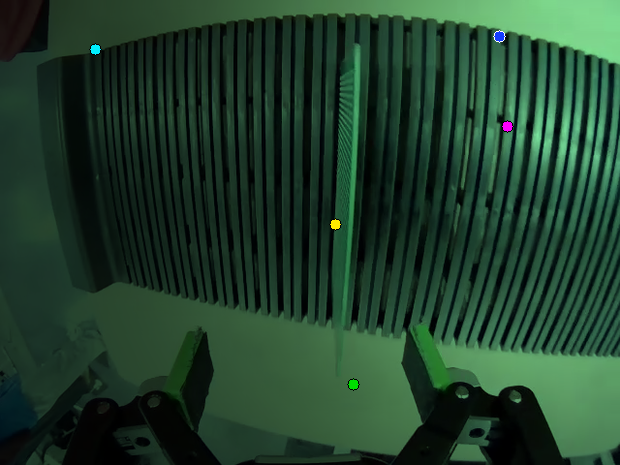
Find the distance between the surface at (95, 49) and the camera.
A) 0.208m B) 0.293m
A

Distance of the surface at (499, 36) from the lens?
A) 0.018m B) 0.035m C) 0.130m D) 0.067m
C

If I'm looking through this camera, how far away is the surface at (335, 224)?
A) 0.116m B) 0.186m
B

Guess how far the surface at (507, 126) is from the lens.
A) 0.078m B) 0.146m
B

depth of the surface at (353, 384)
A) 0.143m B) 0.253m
B

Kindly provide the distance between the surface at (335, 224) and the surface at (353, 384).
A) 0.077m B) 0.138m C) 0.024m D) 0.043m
B

